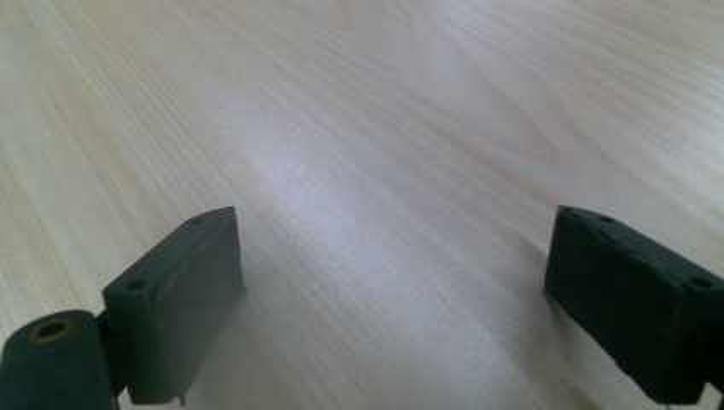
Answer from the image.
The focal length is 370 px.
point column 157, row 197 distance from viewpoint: 11.5 centimetres.
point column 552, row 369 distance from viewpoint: 9.0 centimetres.
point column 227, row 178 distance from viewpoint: 11.8 centimetres.
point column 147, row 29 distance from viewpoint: 15.3 centimetres.
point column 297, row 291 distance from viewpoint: 10.0 centimetres.
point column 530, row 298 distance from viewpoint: 9.9 centimetres.
